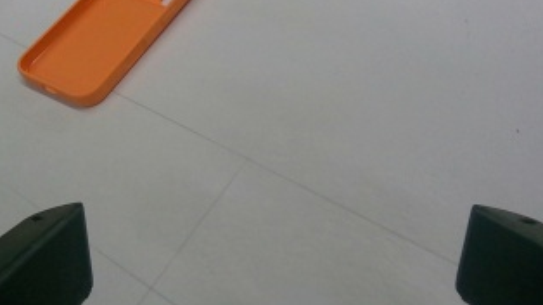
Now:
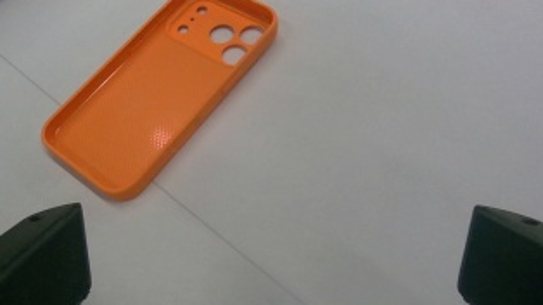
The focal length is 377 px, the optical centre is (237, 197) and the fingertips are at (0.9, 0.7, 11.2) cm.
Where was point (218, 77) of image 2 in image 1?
[158, 13]
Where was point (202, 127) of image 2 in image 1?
[149, 50]
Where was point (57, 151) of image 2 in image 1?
[33, 75]
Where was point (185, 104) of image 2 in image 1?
[134, 35]
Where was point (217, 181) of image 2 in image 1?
[163, 84]
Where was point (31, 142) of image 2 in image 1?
[9, 77]
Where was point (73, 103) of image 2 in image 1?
[44, 40]
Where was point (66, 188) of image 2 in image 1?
[41, 105]
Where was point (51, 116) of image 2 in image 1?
[25, 51]
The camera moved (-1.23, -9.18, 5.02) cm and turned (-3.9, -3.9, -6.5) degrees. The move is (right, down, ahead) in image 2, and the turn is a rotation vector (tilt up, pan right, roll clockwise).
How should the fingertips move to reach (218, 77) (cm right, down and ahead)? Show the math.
Same point in image 1: (158, 13)
Lens distortion: small
Without the rotation = (158, 13) rotated by (3.9, 3.9, 6.5) degrees = (205, -24)
Shift in y = -24 - 77 = -101 px
Pixels from centre = -24 - 197 = -221 px
Depth = (focal length * move down - pixels from centre * move ahead) / shift = (377 * (-9.18) - (-221) * 5.02) / (-101) = (-3460.86 - (-1109.42)) / (-101) = -2351.44 / (-101) = 23.3 cm
Right of the camera = (x - centre x) * depth / focal length = (218 - 237) * 23.3 / 377 = -1.2 cm
Down from the camera = (y - centre y) * depth / focal length = (77 - 197) * 23.3 / 377 = -7.4 cm
From the fingertips = (right, down, depth) - fingertips = (-1.2, -7.4, 23.3) - (0.9, 0.7, 11.2) = (-2.1, -8.1, 12.1) cm
Is that point where the fingertips would close? no
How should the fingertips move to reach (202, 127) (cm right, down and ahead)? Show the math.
Same point in image 1: (149, 50)
Lens distortion: small
Without the rotation = (149, 50) rotated by (3.9, 3.9, 6.5) degrees = (192, 14)
Shift in y = 14 - 127 = -113 px
Pixels from centre = 14 - 197 = -183 px
Depth = (focal length * move down - pixels from centre * move ahead) / shift = (377 * (-9.18) - (-183) * 5.02) / (-113) = (-3460.86 - (-918.66)) / (-113) = -2542.2 / (-113) = 22.5 cm
Right of the camera = (x - centre x) * depth / focal length = (202 - 237) * 22.5 / 377 = -2.1 cm
Down from the camera = (y - centre y) * depth / focal length = (127 - 197) * 22.5 / 377 = -4.2 cm
From the fingertips = (right, down, depth) - fingertips = (-2.1, -4.2, 22.5) - (0.9, 0.7, 11.2) = (-3.0, -4.9, 11.3) cm
Is that point where the fingertips would close? no
